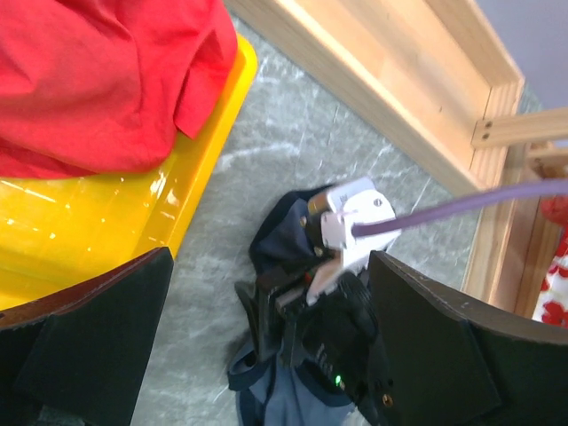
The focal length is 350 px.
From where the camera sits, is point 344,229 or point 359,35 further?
point 359,35

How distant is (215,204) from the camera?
0.34 metres

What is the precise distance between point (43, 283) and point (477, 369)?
289 millimetres

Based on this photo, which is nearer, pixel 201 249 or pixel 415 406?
pixel 415 406

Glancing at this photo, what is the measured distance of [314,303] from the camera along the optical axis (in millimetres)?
233

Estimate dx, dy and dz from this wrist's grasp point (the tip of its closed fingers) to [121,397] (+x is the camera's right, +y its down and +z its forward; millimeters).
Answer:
(-44, 38, -44)

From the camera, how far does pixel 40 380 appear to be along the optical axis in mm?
70

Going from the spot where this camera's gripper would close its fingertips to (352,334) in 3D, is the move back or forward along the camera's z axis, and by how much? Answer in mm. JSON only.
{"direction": "forward", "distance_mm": 74}

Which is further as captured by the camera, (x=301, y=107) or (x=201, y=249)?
(x=301, y=107)

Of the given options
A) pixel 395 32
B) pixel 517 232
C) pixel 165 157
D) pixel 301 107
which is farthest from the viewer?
pixel 517 232

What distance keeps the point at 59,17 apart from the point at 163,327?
0.25m

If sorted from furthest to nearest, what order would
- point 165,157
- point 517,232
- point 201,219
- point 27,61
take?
point 517,232
point 201,219
point 165,157
point 27,61

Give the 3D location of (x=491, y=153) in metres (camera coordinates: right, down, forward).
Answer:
(0.346, -0.102, 0.571)

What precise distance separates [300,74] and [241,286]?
0.24 metres

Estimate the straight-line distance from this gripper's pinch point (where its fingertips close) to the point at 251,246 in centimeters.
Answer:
20.8

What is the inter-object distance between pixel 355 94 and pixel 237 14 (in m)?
0.15

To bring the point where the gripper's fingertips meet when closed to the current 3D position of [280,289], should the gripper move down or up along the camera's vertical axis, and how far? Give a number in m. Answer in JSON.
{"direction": "down", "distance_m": 0.032}

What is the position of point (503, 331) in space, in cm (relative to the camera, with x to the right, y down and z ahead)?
(4.1, 2.1, 6.3)

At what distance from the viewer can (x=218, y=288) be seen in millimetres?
344

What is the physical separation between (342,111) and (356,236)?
26.6cm

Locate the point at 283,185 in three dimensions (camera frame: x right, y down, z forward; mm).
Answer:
(1, -32, 382)

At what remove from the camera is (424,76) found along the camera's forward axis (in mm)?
507

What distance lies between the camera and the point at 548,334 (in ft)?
0.20

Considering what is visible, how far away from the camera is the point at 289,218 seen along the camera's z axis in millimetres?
342

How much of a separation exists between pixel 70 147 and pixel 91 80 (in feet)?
0.16

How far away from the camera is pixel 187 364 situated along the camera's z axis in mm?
330

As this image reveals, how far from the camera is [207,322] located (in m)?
0.34
